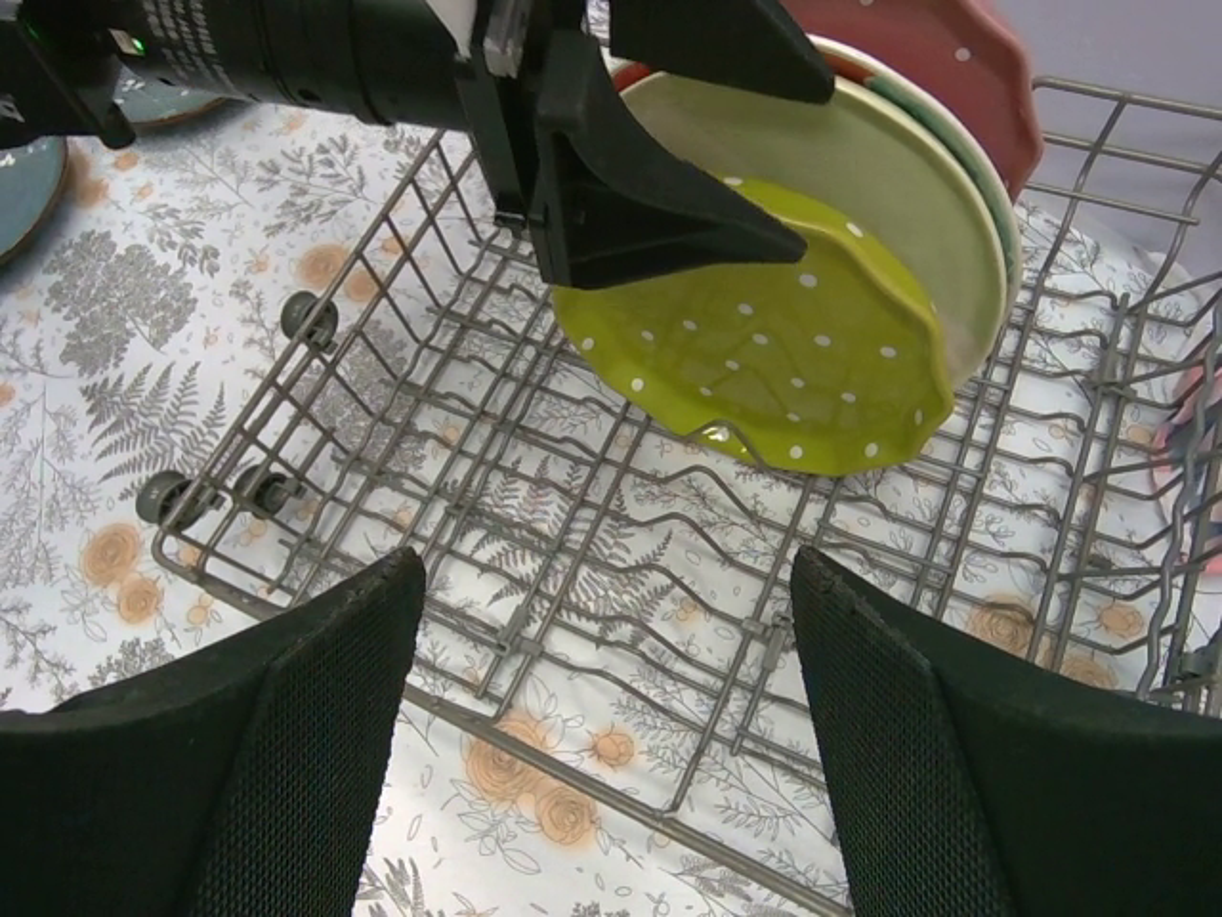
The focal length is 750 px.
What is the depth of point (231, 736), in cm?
7.5
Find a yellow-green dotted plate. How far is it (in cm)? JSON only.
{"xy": [808, 362], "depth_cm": 34.7}
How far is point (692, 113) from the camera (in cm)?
30.5
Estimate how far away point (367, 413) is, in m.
0.470
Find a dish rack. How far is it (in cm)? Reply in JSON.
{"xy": [608, 558], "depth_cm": 42.2}
